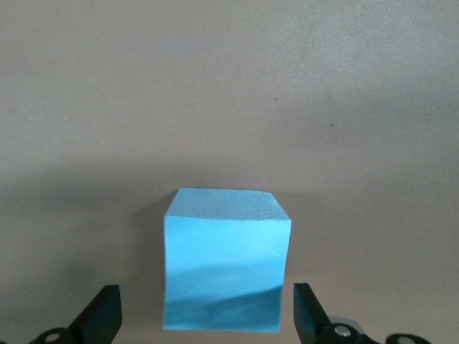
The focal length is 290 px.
### Give the pixel coordinates of a blue block. Not visible? Then just say not visible.
(225, 261)

